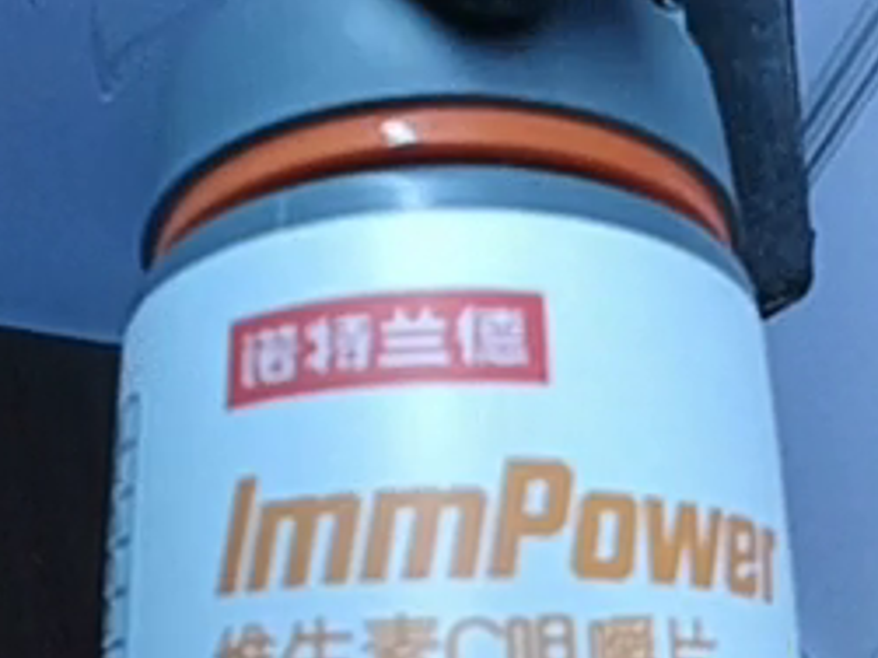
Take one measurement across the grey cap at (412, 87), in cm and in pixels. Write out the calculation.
Actual size ~ 4.3 cm
Edges: (159, 100), (708, 73)
Size in the image = sqrt((708 - 159)**2 + (100 - 73)**2) = 550 px
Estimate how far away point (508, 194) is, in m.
0.07
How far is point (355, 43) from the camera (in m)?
0.08
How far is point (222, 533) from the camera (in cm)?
6.9
